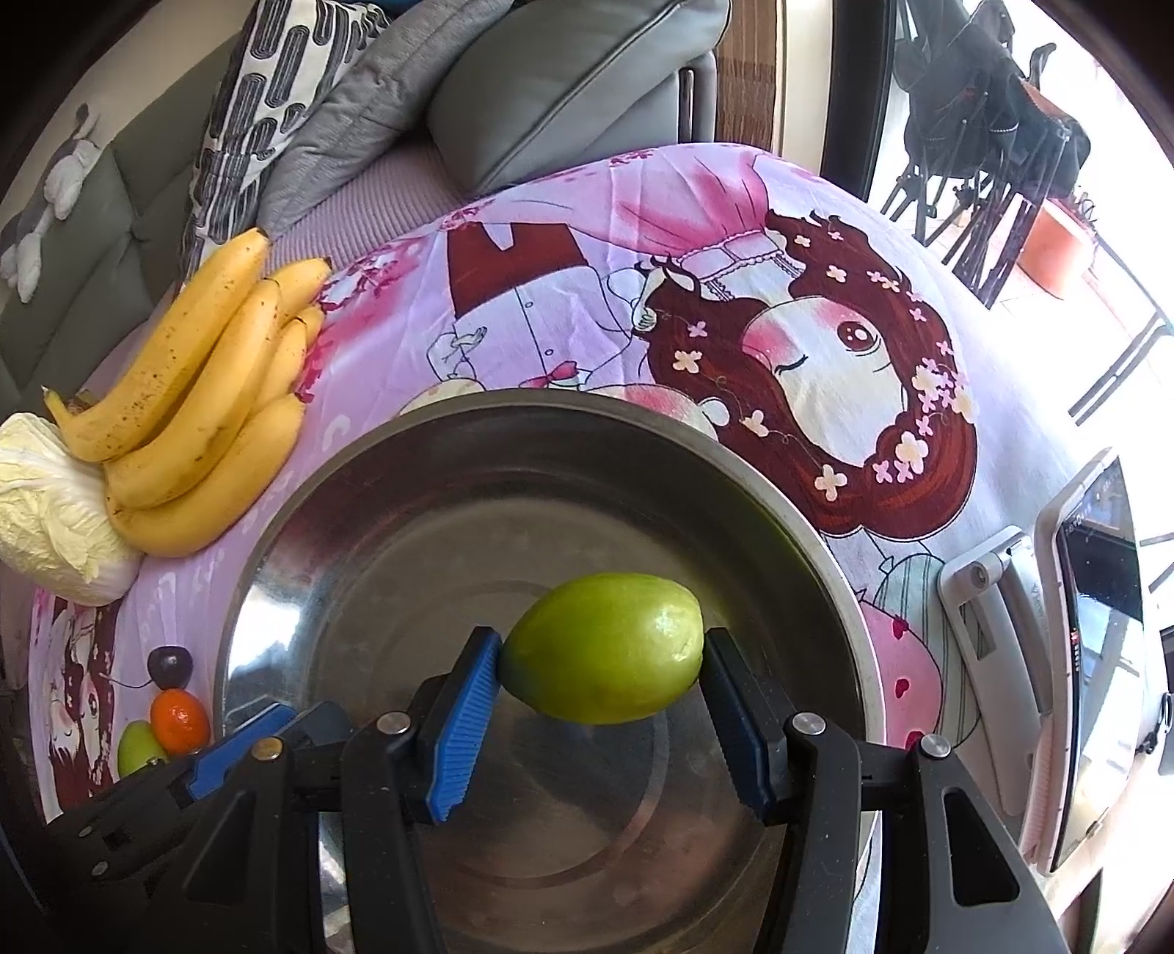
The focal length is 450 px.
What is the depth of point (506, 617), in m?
0.158
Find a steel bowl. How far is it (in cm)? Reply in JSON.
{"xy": [617, 839], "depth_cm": 12.3}
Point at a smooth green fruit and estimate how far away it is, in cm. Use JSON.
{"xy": [609, 647], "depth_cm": 9.9}
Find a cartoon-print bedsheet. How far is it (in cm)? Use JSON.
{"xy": [711, 286], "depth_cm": 20.1}
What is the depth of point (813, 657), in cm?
11.9
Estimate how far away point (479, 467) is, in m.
0.167
